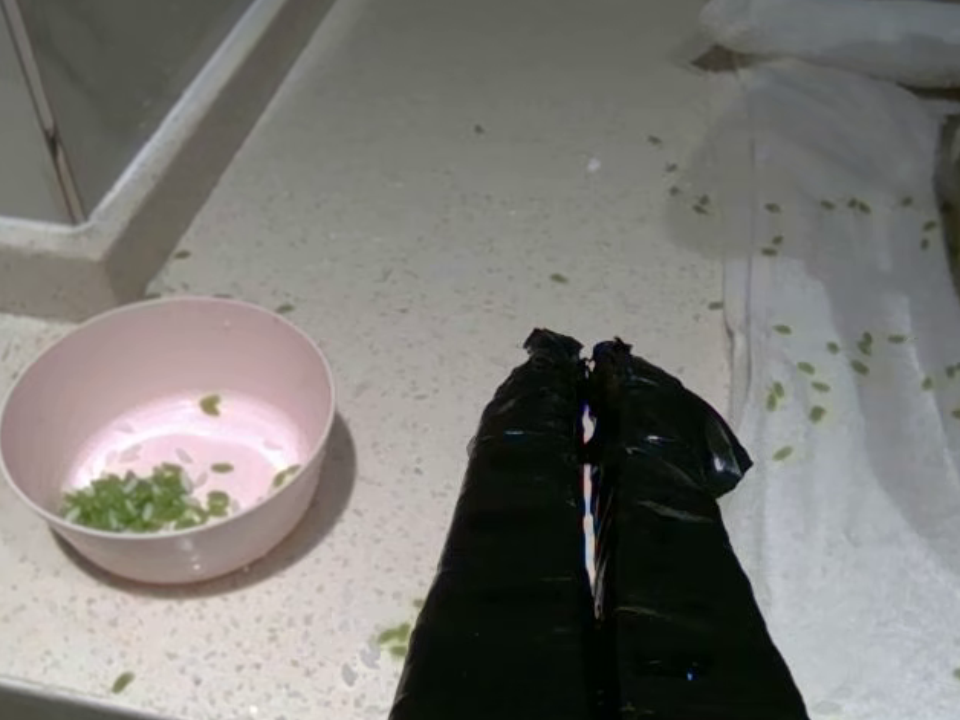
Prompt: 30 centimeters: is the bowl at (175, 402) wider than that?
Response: No

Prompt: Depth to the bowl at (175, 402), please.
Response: 0.414 meters

